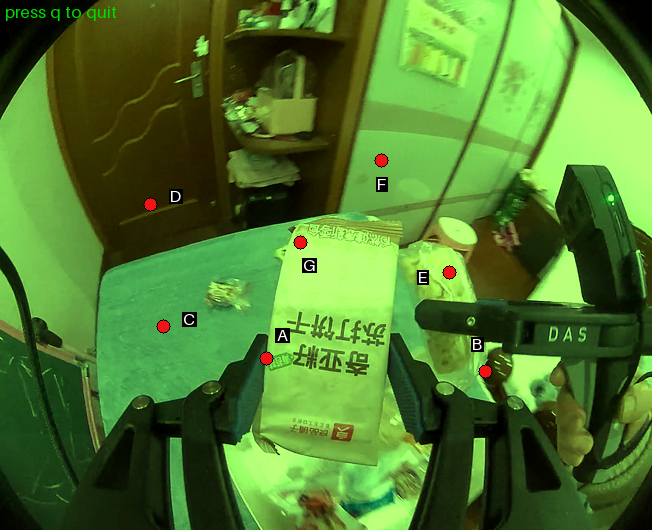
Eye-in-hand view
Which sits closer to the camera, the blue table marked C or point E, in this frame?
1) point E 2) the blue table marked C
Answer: 1)
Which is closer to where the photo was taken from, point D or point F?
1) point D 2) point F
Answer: 2)
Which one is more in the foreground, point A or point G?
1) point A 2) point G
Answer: 1)
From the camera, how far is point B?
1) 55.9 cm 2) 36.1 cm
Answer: 1)
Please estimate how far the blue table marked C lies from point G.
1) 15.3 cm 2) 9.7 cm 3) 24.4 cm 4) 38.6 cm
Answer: 4)
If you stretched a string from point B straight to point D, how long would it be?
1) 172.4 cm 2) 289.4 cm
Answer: 1)
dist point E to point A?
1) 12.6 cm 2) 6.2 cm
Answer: 1)
